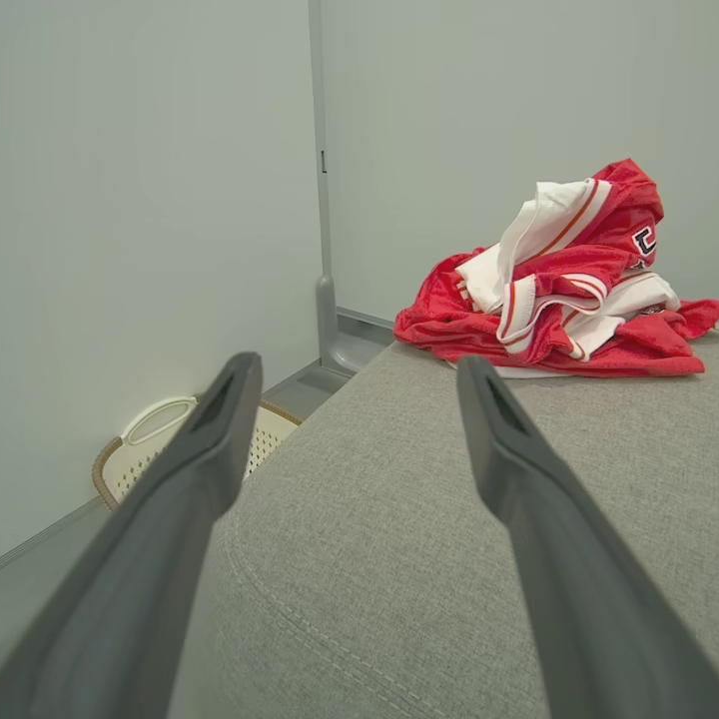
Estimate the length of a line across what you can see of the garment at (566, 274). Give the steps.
Actual size ≈ 14.9 cm
Edges: (566, 183), (566, 372)
Size in the image = 372 - 183 = 189 px
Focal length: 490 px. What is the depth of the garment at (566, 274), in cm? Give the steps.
Depth = focal length * actual size / size in the image = 490 * 14.9 / 189 = 38.6 cm
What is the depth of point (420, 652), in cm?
22.6
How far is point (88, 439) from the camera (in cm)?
61.0
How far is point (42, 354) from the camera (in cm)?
53.7
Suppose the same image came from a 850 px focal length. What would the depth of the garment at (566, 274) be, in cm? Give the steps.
Depth = focal length * actual size / size in the image = 850 * 14.9 / 189 = 67.0 cm
